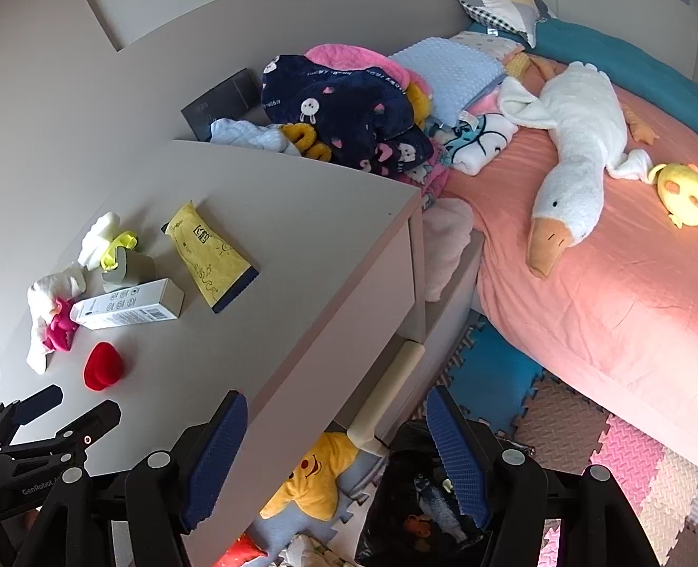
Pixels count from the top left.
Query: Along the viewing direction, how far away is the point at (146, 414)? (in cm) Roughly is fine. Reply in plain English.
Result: Close to 21 cm.
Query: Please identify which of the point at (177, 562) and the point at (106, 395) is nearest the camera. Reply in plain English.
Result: The point at (177, 562), I think.
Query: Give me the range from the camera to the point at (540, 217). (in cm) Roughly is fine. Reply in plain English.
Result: Around 52 cm.
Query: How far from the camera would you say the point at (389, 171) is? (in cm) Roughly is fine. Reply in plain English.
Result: Maybe 52 cm.
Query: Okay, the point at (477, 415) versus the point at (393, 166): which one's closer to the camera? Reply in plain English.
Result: The point at (393, 166) is closer to the camera.
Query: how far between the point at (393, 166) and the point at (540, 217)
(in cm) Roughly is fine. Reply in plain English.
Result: Approximately 29 cm.
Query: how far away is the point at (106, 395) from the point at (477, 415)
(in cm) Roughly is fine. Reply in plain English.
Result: Straight line: 89 cm.
